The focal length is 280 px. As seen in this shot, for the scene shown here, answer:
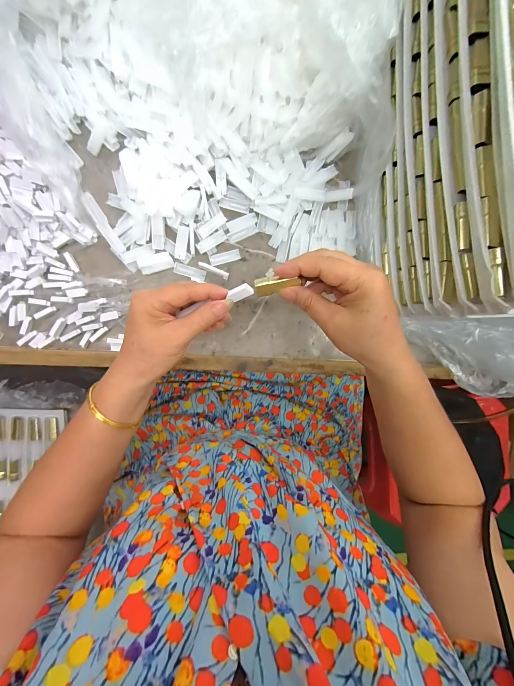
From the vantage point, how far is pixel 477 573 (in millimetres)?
221

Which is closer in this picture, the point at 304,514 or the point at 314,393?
the point at 304,514

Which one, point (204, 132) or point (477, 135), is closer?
point (477, 135)

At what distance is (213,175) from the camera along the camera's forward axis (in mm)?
375

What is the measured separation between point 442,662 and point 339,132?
49.3cm

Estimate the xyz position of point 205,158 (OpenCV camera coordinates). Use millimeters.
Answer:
(-66, -237, 362)

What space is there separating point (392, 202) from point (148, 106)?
316mm

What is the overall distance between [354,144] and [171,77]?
0.232 meters

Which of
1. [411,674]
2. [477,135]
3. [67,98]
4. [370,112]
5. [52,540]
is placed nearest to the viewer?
[411,674]

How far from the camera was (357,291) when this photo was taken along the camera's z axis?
8.57 inches

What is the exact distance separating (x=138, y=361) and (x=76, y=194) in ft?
0.825

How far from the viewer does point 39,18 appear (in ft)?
1.063

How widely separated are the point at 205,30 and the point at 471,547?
0.541m

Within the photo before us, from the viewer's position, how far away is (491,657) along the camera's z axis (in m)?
0.179

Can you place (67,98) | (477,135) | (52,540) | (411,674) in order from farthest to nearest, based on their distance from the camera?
1. (67,98)
2. (52,540)
3. (477,135)
4. (411,674)

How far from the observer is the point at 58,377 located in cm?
55.8

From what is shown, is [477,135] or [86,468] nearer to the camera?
[477,135]

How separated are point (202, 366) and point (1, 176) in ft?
1.034

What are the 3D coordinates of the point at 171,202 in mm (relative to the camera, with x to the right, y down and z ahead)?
(-106, -173, 349)

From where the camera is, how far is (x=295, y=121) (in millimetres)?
341

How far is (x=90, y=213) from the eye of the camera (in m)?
0.359

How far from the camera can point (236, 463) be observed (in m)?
0.275

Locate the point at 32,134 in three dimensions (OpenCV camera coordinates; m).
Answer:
(-0.239, -0.221, 0.299)
